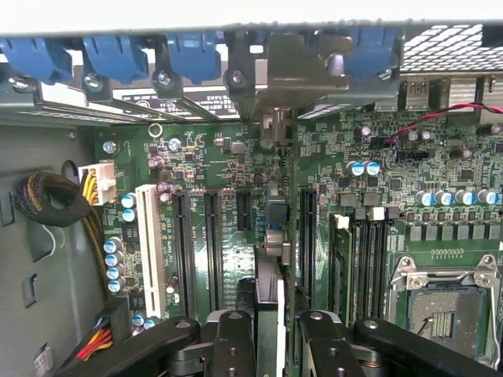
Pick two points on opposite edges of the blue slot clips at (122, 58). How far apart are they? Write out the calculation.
Actual span ~ 1.3 cm
Edges: (89, 61), (147, 57)
Span in pixels = sqrt((147 - 89)**2 + (61 - 57)**2) = 58 px
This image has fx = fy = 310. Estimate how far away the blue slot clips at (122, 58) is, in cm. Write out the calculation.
Depth = focal length * actual span / span in pixels = 310 * 1.3 / 58 = 6.9 cm
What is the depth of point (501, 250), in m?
0.207
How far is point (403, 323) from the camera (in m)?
0.214
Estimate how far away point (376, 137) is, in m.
0.191
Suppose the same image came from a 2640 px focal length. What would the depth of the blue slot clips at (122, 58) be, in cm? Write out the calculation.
Depth = focal length * actual span / span in pixels = 2640 * 1.3 / 58 = 59.2 cm
